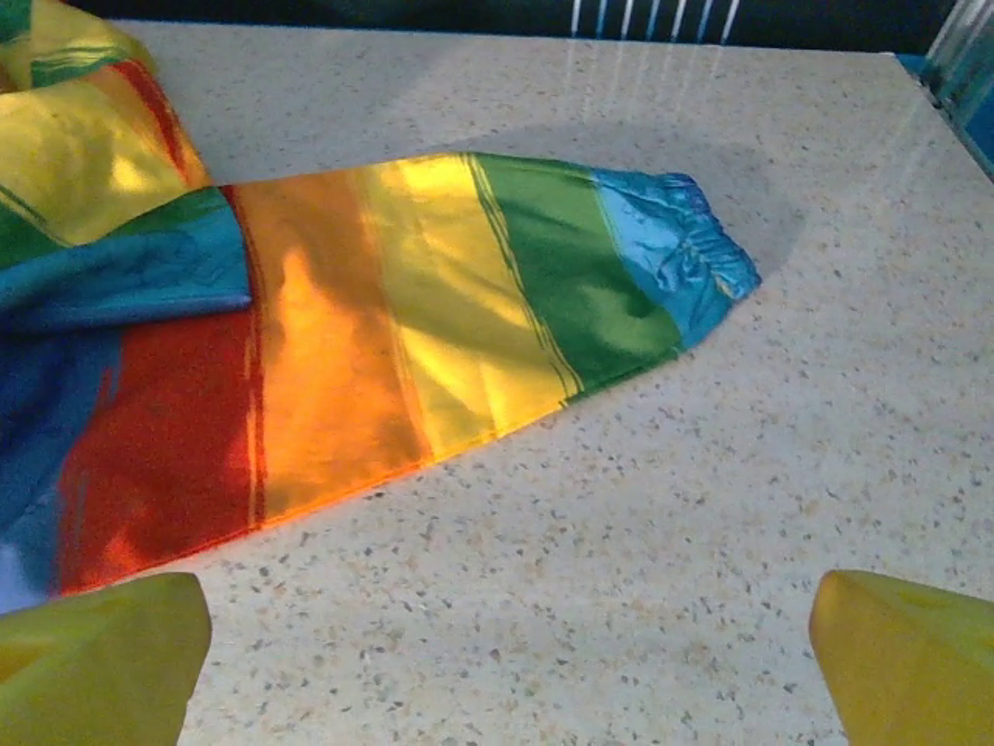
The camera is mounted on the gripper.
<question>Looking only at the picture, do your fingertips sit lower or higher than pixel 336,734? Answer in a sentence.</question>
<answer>The fingertips are higher in the picture.</answer>
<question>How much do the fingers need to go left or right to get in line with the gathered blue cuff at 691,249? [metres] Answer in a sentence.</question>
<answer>In the left-right direction, the gathered blue cuff at 691,249 is displaced from the claw by 0.083 metres to the right.</answer>
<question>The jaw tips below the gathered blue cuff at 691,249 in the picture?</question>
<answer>Yes.</answer>
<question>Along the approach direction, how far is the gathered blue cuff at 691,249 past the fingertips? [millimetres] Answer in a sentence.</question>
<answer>The remaining forward travel before the fingers are even with the gathered blue cuff at 691,249 is 201 millimetres.</answer>
